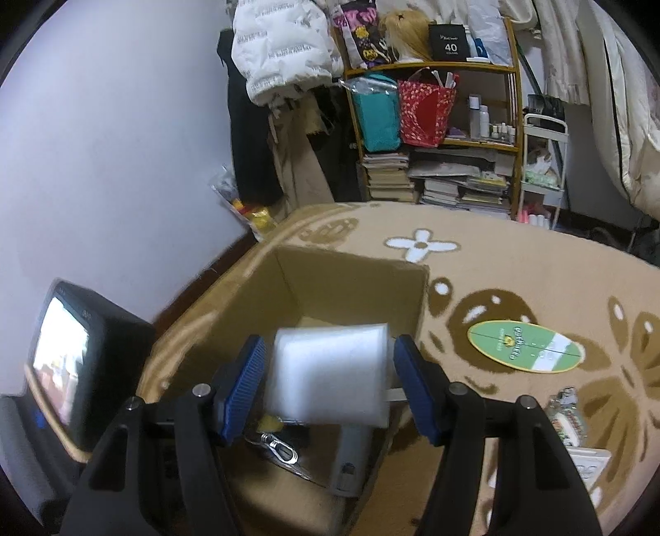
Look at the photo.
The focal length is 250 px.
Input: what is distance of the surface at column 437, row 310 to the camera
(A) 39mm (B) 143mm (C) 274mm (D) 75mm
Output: (C)
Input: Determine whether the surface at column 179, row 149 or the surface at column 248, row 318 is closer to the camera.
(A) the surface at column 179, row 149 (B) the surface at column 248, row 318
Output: (B)
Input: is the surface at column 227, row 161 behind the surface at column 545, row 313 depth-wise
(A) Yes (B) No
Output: (A)
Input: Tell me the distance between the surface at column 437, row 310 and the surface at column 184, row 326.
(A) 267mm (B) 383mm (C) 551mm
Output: (B)
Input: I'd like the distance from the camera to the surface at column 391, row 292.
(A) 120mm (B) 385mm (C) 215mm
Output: (C)
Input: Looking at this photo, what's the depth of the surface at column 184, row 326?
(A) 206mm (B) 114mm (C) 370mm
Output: (C)
